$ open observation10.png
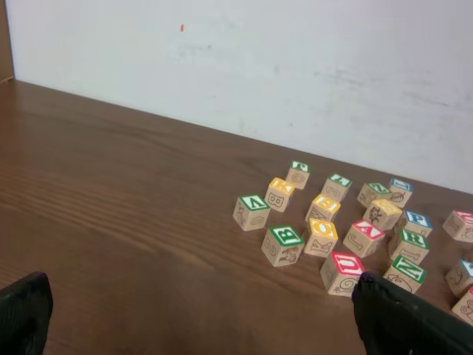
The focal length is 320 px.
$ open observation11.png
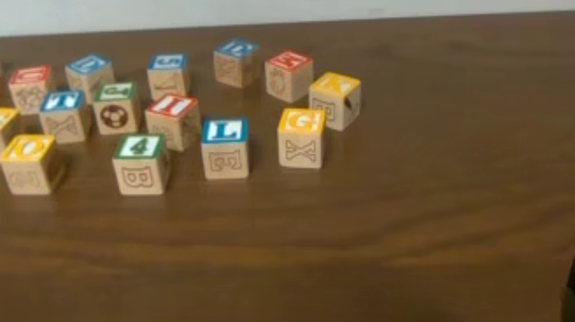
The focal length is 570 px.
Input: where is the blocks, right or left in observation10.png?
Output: Right.
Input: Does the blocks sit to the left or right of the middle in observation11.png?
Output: Left.
